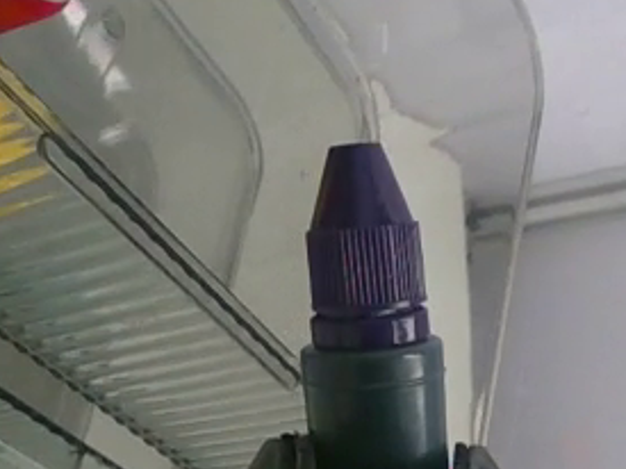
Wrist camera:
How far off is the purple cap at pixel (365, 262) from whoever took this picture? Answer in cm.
12.5 centimeters from the camera.
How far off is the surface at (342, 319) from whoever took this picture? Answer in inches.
About 5.0 inches.
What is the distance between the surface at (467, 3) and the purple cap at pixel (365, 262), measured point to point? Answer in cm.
approx 21.6 centimeters
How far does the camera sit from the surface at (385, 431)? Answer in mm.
125 millimeters or so.
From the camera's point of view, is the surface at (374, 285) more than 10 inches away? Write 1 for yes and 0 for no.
0
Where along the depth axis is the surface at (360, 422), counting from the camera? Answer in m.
Depth: 0.125 meters.
